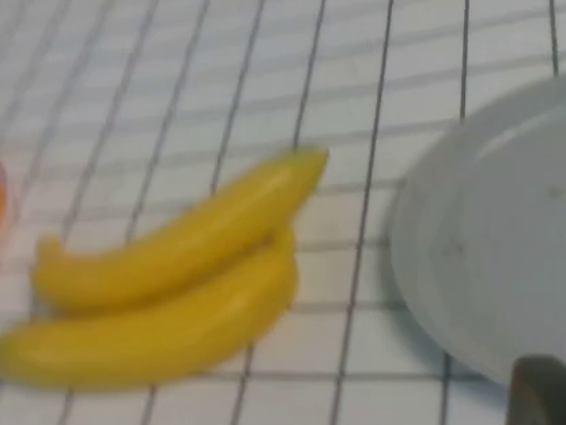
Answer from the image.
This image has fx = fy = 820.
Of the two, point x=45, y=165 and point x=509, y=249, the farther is point x=45, y=165.
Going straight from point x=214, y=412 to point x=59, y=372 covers 8 cm.
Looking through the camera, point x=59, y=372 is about 40 cm away.
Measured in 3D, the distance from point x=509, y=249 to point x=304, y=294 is 10 cm.
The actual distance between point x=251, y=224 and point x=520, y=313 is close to 14 cm.
